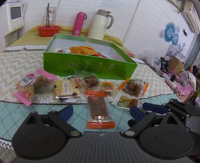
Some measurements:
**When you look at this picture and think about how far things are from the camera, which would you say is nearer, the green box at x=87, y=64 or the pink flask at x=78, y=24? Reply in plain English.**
Looking at the green box at x=87, y=64 and the pink flask at x=78, y=24, the camera sits closer to the green box.

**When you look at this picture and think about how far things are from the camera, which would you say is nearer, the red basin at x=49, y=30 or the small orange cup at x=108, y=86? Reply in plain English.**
Looking at the red basin at x=49, y=30 and the small orange cup at x=108, y=86, the camera sits closer to the small orange cup.

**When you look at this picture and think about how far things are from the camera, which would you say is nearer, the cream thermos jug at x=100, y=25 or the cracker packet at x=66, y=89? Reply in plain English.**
Looking at the cream thermos jug at x=100, y=25 and the cracker packet at x=66, y=89, the camera sits closer to the cracker packet.

